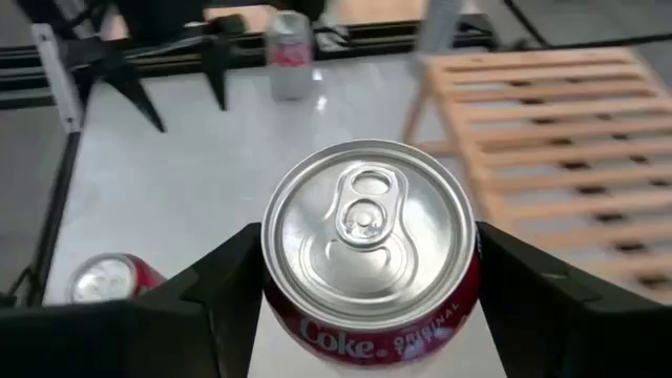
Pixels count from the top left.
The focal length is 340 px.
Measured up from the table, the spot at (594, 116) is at 18 centimeters.
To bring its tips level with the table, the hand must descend 32 centimeters.
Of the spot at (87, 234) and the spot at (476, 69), the spot at (476, 69) is higher.
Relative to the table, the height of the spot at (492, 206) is 17 centimeters.
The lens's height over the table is 42 centimeters.
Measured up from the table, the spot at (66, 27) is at 10 centimeters.
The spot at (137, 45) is 21 centimeters above the table.
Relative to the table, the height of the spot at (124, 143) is 0 centimeters.
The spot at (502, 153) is 17 centimeters above the table.
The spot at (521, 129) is 17 centimeters above the table.
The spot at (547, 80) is 18 centimeters above the table.
